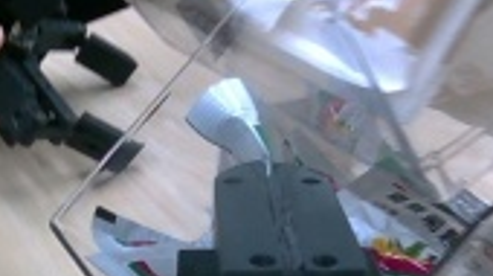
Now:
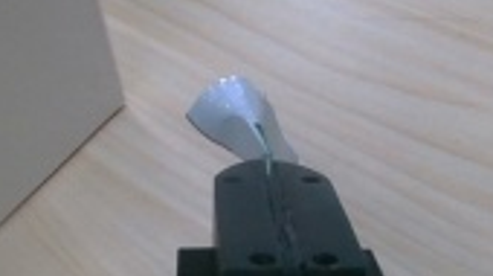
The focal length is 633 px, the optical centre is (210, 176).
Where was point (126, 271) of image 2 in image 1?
out of view
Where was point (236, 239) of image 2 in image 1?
on the gripper
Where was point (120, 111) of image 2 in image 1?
out of view
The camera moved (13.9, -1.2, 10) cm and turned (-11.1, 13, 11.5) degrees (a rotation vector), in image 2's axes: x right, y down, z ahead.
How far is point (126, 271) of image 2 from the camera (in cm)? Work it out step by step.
Match in image 1: out of view, so can't triangulate
Depth by eye ≈ 17.6 cm
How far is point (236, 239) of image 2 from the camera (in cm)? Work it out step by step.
Match in image 1: it moves with the camera, so can't triangulate
Depth by eye ≈ 8.8 cm
